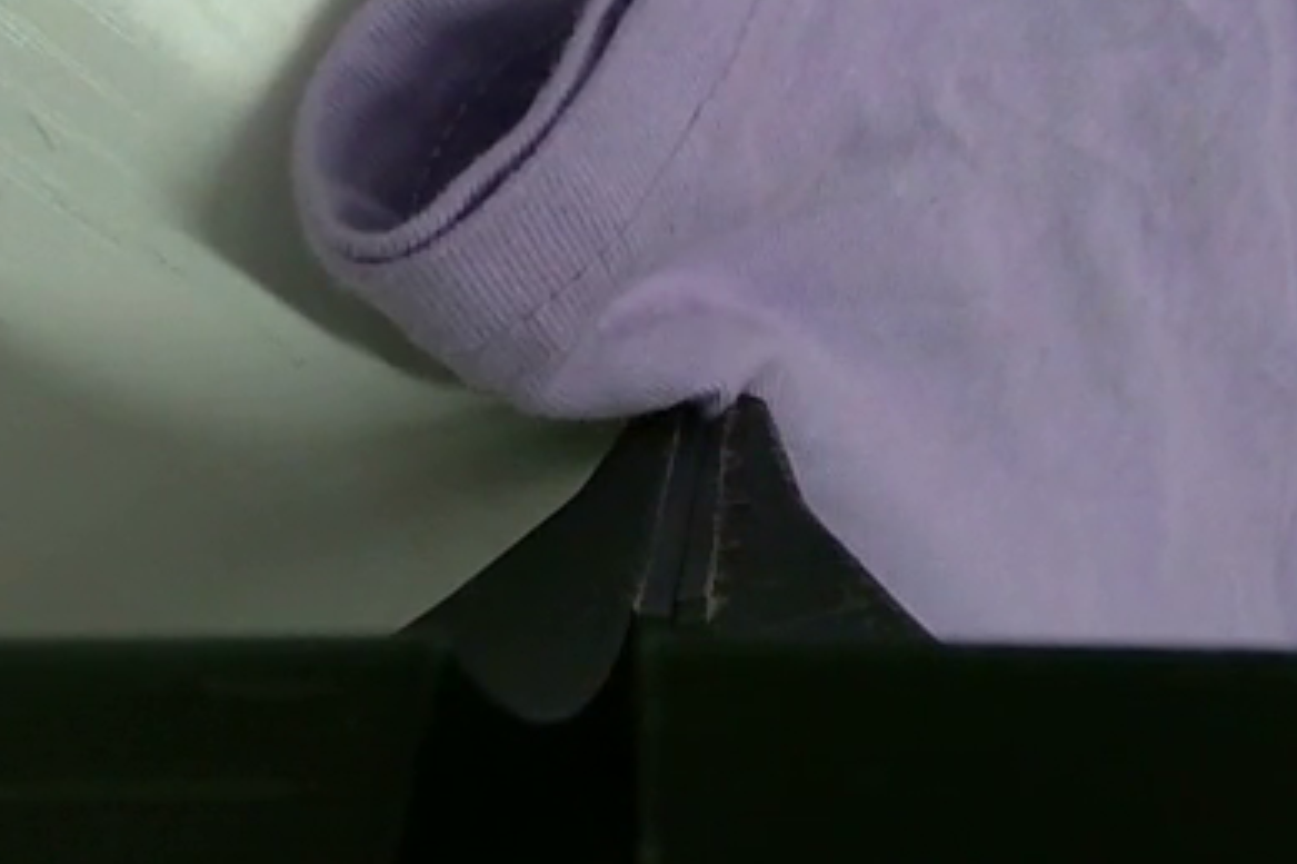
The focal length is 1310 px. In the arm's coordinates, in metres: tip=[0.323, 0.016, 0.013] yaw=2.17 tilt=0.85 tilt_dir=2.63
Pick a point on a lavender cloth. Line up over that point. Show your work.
Lavender cloth: at (1095, 15)
Where the gripper would land: (691, 413)
Gap right in the picture ~ 0.071 m
Gap up in the picture ~ 0.031 m
Picture right, in the arm's axes = (cos(yaw), sin(yaw)) = (cos(2.17), sin(2.17)) = (-0.564, 0.826)
Picture up, in the arm's axes = (-sin(yaw), cos(yaw)) = (-0.826, -0.564)
Move = gap right * picture right + gap up * picture up = 0.071 * (-0.564, 0.826) + 0.031 * (-0.826, -0.564) = (-0.066, 0.041) m
Goal = tip + move = (0.323, 0.016) + (-0.066, 0.041) = (0.257, 0.057) m
Distance to move = sqrt((-0.066)**2 + 0.041**2) = 0.078 m
Lined up before the move (within 0.02 m)? 0.078 >= 0.02, so no
